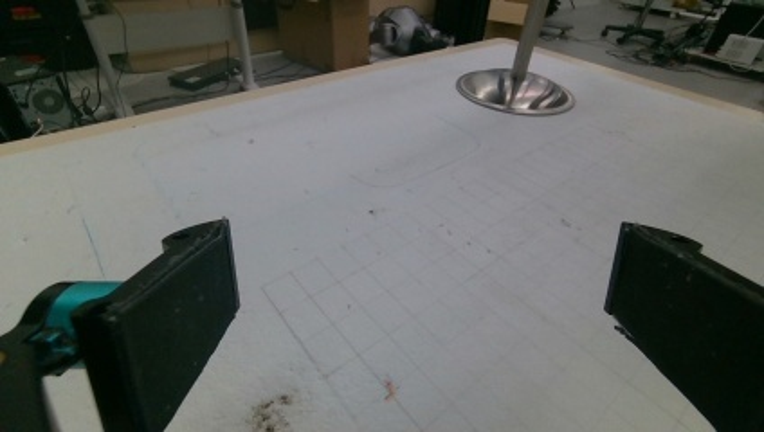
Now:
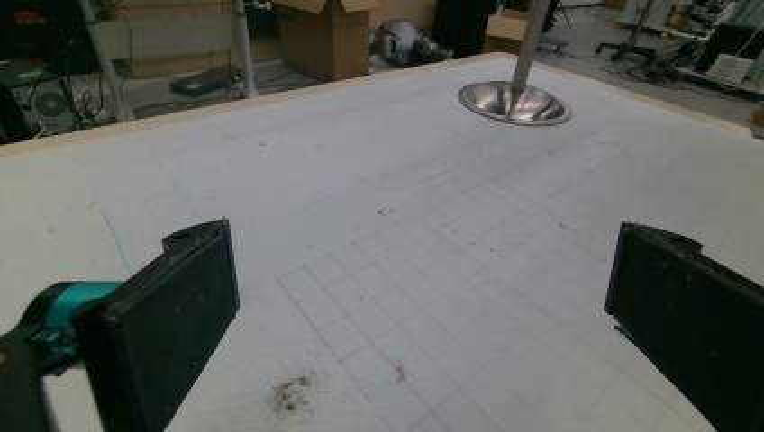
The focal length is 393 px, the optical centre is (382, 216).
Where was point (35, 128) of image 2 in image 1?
[33, 126]
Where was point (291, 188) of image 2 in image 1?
[278, 187]
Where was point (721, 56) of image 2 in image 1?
[732, 36]
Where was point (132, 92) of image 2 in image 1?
[131, 87]
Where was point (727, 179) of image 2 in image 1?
[739, 168]
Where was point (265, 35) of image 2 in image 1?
[264, 25]
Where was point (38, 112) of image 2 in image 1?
[36, 110]
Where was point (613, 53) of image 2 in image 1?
[619, 36]
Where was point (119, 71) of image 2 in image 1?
[117, 65]
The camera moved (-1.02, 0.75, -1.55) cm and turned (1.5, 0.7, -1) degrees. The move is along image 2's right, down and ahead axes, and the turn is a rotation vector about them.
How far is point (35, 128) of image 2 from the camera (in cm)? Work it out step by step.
Match in image 1: (33, 126)
Lens distortion: small
Without the rotation = (33, 126) rotated by (-1.5, -0.7, 1) degrees = (28, 130)
Disparity in x = 28 - 35 = -7 px, too small to triangulate
Estimated depth ≈ 132.6 cm
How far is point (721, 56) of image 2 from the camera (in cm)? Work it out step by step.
Match in image 1: (732, 36)
Lens distortion: small
Without the rotation = (732, 36) rotated by (-1.5, -0.7, 1) degrees = (723, 56)
Disparity in x = 723 - 721 = 2 px, too small to triangulate
Estimated depth ≈ 278.7 cm
